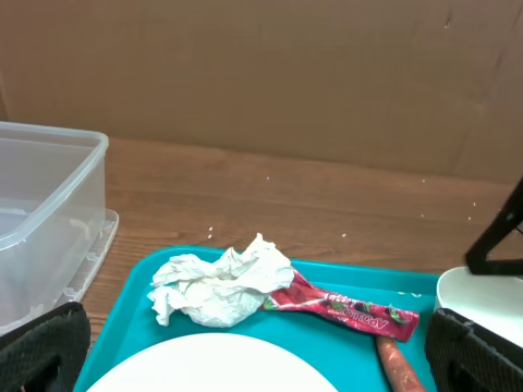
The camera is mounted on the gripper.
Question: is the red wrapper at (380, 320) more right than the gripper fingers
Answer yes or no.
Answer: Yes

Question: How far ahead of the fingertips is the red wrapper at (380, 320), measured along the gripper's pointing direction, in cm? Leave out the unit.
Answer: 14.1

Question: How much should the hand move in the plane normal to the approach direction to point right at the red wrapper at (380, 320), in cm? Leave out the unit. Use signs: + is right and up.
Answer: [9.8, -14.2]

